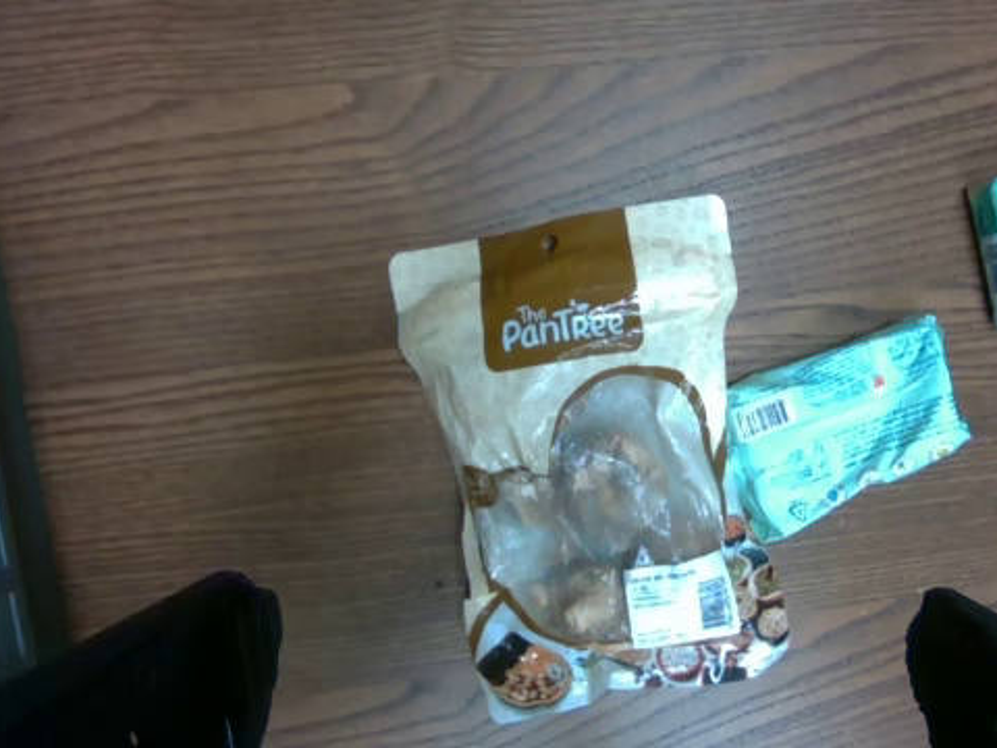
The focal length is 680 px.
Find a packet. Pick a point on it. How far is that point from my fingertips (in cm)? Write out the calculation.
Where the fingertips would meet: at (584, 614), depth ~ 9.5 cm
Packet: at (561, 314), depth ~ 29.0 cm
Ahead = object depth - fingertip depth = 29.0 - 9.5 = 19.5 cm
Right of the fingertips ~ -1.2 cm
Down from the fingertips ~ -6.0 cm
Distance = sqrt(ahead**2 + right**2 + down**2) = sqrt(19.5**2 + (-1.2)**2 + (-6.0)**2) = 20.4 cm
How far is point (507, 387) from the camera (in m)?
0.291
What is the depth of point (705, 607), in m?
0.301
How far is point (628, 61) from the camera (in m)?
0.320
